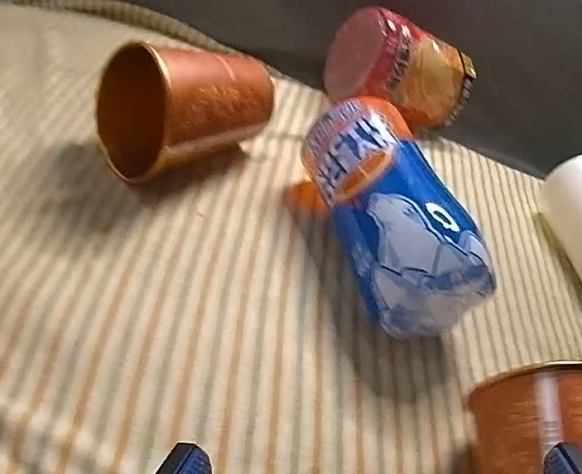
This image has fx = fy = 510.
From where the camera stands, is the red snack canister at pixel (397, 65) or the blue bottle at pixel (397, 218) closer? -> blue bottle
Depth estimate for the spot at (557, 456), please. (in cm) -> 9.4
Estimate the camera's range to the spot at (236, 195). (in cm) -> 28.5
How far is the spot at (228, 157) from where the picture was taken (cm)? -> 30.6
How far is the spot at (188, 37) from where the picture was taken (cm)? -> 40.9
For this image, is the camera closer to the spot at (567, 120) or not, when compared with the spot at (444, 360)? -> No
